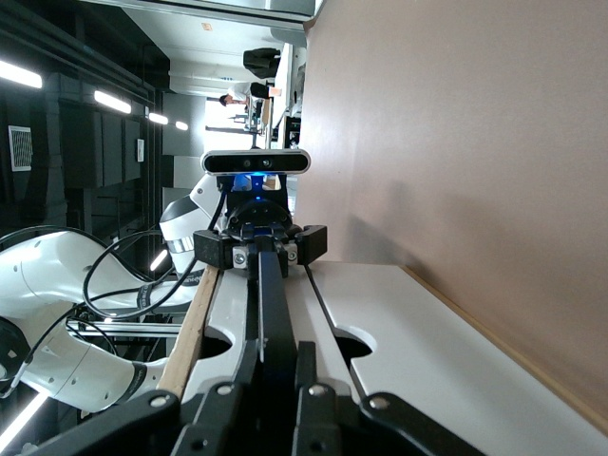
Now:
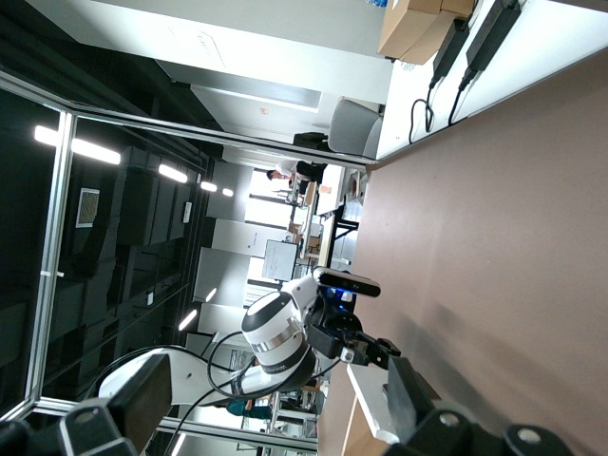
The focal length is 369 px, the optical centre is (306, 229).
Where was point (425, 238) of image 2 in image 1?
[357, 46]
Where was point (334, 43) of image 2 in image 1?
out of view
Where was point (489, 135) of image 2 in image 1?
out of view
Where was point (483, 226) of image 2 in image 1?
out of view
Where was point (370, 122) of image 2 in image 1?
out of view
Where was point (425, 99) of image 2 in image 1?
out of view
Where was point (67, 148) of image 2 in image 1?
out of view
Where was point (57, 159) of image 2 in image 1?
out of view
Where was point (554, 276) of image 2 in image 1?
out of view
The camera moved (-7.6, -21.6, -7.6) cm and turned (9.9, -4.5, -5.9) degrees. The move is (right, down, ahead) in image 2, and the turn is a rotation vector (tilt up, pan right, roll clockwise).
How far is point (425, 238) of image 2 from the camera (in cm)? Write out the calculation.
Match in image 1: (357, 46)
Lens distortion: small
With the camera's turn undone = (357, 46) rotated by (-9.9, 4.5, 5.9) degrees = (397, 125)
Disparity in y = 125 - 238 = -113 px
Pixels from centre = 125 - 229 = -104 px
Depth = (focal length · move down - pixels from centre · move ahead) / disparity = (369 · (-21.6) - (-104) · (-7.6)) / (-113) = (-7970.4 - 790.4) / (-113) = -8760.8 / (-113) = 77.5 cm
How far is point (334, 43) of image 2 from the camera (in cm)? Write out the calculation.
Match in image 1: out of view, so can't triangulate
Depth by eye ≈ 264.5 cm
